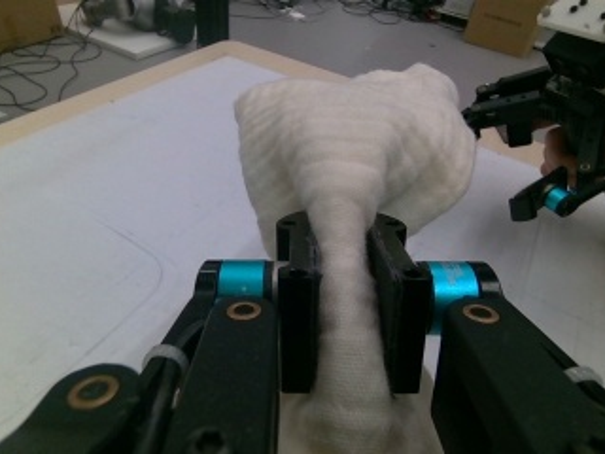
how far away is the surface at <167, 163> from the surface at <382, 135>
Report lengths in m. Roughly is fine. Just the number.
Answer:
0.29
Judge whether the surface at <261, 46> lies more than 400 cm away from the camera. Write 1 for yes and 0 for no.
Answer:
0
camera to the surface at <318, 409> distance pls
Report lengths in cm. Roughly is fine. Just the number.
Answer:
8
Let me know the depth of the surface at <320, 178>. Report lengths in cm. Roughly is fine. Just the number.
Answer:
10
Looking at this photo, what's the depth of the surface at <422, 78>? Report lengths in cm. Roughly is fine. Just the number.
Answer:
16
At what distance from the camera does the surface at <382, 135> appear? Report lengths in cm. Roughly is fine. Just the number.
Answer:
12
